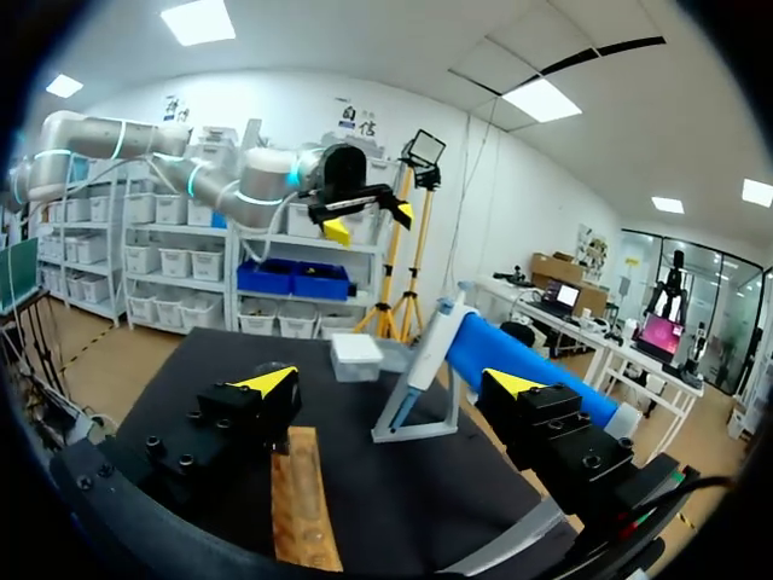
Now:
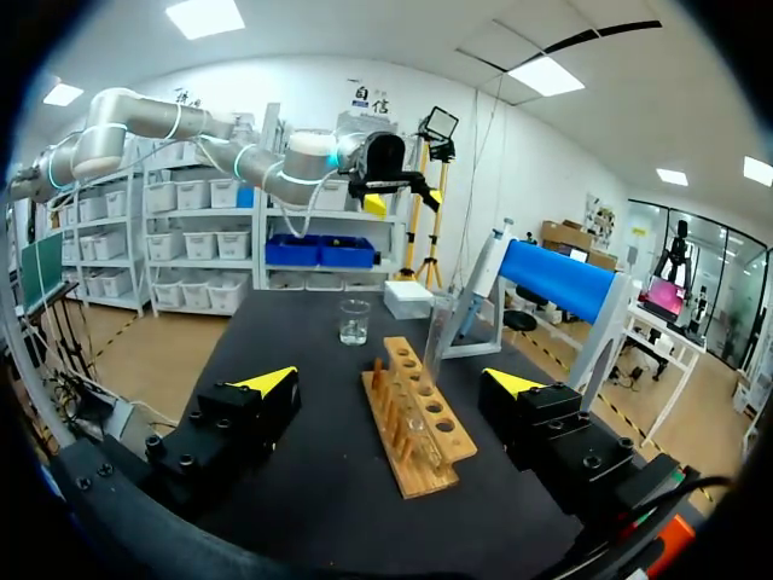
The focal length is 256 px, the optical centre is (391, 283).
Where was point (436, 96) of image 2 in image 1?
[426, 119]
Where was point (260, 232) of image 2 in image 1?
[233, 255]
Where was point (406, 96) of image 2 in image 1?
[394, 118]
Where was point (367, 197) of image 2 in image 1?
moved
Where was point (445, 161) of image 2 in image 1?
[430, 189]
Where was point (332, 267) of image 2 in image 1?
[305, 297]
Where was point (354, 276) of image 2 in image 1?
[329, 306]
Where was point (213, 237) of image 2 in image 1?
[187, 255]
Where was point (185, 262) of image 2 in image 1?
[159, 278]
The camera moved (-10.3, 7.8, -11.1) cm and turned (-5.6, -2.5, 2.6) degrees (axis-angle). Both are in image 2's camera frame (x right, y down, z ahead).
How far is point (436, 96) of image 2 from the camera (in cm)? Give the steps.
In image 1: (426, 119)
Lens distortion: too large to triangulate
Depth ≈ 216.1 cm
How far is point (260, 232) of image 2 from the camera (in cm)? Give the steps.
In image 1: (233, 255)
Lens distortion: too large to triangulate
Depth ≈ 172.1 cm
